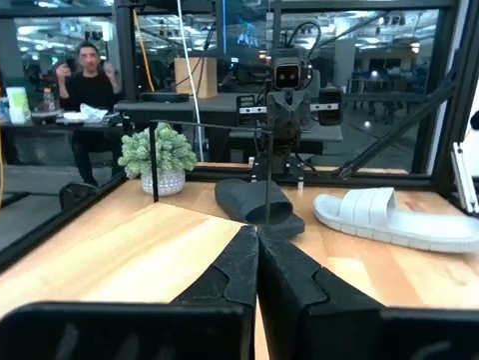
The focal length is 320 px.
<question>Where along the depth axis is the black slide, counting from the camera?</question>
<answer>55.6 cm, roughly.</answer>
